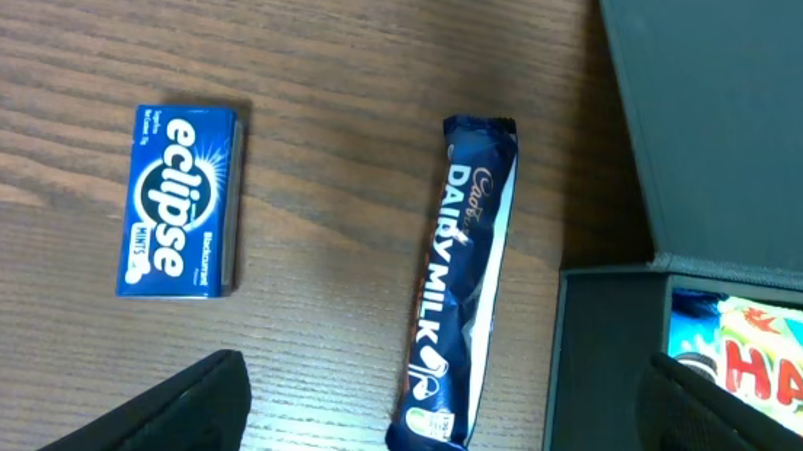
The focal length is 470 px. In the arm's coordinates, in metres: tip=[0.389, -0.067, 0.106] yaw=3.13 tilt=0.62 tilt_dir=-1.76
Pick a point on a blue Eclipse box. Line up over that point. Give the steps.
Blue Eclipse box: at (184, 201)
Spot straight below the gripper: (401, 326)
Offset right in the image ≈ -0.088 m
Offset up in the image ≈ 0.050 m
Image right, in the arm's axes = (cos(yaw), sin(yaw)) = (cos(3.13), sin(3.13)) = (-1.000, 0.012)
Image up, in the arm's axes = (-sin(yaw), cos(yaw)) = (-0.012, -1.000)
Move = offset right × image right + offset up × image up = -0.088 × (-1.000, 0.012) + 0.050 × (-0.012, -1.000) = (0.087, -0.051) m
Goal = tip + move = (0.389, -0.067) + (0.087, -0.051) = (0.476, -0.118) m
Length of the move = √(0.087² + (-0.051)²) = 0.101 m
Already lined up (within 0.02 m)? 0.101 ≥ 0.02, so no
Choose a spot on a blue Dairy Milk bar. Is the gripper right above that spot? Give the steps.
Blue Dairy Milk bar: at (461, 290)
Spot straight below the gripper: (401, 326)
Offset right in the image ≈ 0.022 m
Offset up in the image ≈ 0.016 m
Image right, in the arm's axes = (cos(yaw), sin(yaw)) = (cos(3.13), sin(3.13)) = (-1.000, 0.012)
Image up, in the arm's axes = (-sin(yaw), cos(yaw)) = (-0.012, -1.000)
Move = offset right × image right + offset up × image up = 0.022 × (-1.000, 0.012) + 0.016 × (-0.012, -1.000) = (-0.022, -0.016) m
Goal = tip + move = (0.389, -0.067) + (-0.022, -0.016) = (0.367, -0.083) m
Length of the move = √((-0.022)² + (-0.016)²) = 0.027 m
Lined up (within 0.02 m)? 0.027 ≥ 0.02, so no
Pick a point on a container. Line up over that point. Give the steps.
Container: at (601, 370)
Spot straight below the gripper: (401, 326)
Offset right in the image ≈ 0.071 m
Offset up in the image ≈ -0.012 m
Image right, in the arm's axes = (cos(yaw), sin(yaw)) = (cos(3.13), sin(3.13)) = (-1.000, 0.012)
Image up, in the arm's axes = (-sin(yaw), cos(yaw)) = (-0.012, -1.000)
Move = offset right × image right + offset up × image up = 0.071 × (-1.000, 0.012) + (-0.012) × (-0.012, -1.000) = (-0.071, 0.013) m
Goal = tip + move = (0.389, -0.067) + (-0.071, 0.013) = (0.318, -0.054) m
Length of the move = √((-0.071)² + 0.013²) = 0.072 m
Already lined up (within 0.02 m)? 0.072 ≥ 0.02, so no
